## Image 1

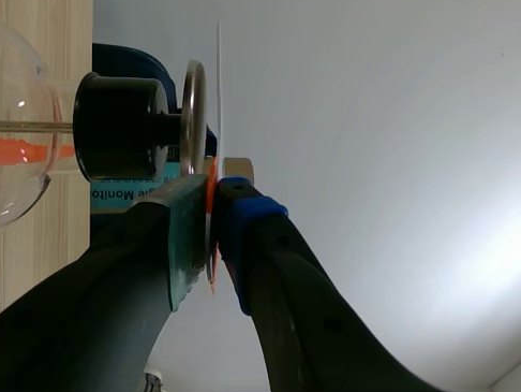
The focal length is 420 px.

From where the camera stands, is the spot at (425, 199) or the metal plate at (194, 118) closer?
The metal plate at (194, 118)

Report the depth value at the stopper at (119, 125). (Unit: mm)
Approximately 133 mm

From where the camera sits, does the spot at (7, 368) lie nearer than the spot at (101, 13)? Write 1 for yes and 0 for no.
1

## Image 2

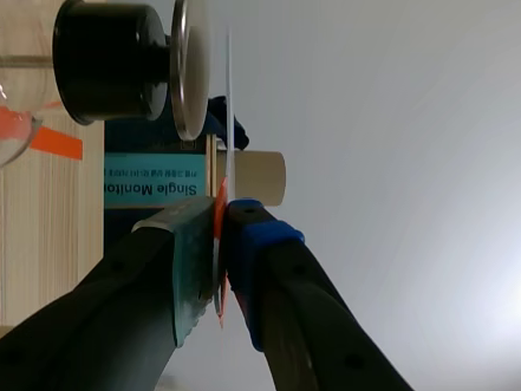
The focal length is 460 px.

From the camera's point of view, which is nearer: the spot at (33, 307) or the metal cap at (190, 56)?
The metal cap at (190, 56)

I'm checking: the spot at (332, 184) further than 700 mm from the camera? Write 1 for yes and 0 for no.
1

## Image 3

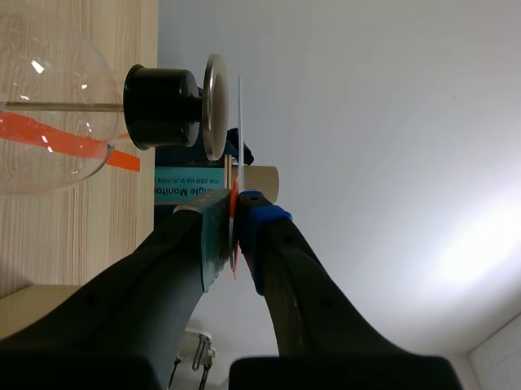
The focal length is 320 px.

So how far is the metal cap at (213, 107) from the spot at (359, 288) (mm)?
Approximately 1793 mm

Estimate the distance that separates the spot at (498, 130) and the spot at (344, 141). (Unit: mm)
Approximately 492 mm

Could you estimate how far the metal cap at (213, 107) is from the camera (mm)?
Approximately 133 mm

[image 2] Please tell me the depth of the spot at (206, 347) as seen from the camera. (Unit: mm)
Approximately 1883 mm

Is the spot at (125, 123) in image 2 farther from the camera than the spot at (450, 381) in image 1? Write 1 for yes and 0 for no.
0

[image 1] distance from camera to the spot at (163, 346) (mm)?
Approximately 2043 mm

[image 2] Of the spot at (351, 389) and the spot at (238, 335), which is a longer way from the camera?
The spot at (238, 335)

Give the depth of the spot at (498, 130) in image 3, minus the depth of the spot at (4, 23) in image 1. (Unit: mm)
720 mm

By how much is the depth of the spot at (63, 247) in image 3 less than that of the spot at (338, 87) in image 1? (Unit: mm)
731 mm

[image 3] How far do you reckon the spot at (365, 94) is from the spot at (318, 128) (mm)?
Approximately 174 mm

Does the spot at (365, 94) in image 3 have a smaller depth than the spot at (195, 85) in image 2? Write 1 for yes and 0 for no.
0

